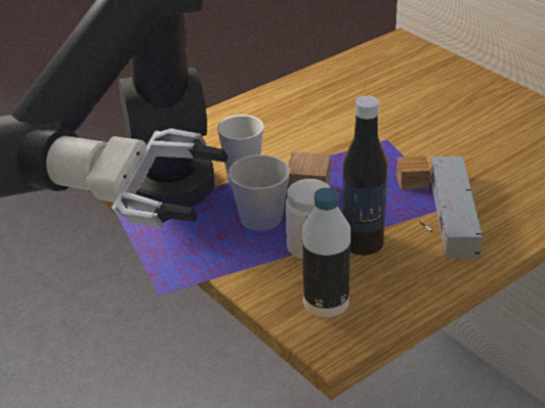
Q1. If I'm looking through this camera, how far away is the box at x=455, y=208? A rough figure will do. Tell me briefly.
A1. The box at x=455, y=208 sits about 5 feet away.

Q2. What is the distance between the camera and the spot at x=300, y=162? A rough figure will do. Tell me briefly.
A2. Its depth is about 5 feet.

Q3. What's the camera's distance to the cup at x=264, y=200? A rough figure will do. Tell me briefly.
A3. Somewhere near 5 feet.

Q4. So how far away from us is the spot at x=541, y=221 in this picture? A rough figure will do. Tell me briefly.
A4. Roughly 5 feet.

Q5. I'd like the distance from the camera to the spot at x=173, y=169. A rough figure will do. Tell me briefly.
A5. Maybe 5 feet.

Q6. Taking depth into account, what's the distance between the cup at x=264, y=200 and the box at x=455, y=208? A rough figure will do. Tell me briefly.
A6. I'd say 1 foot.

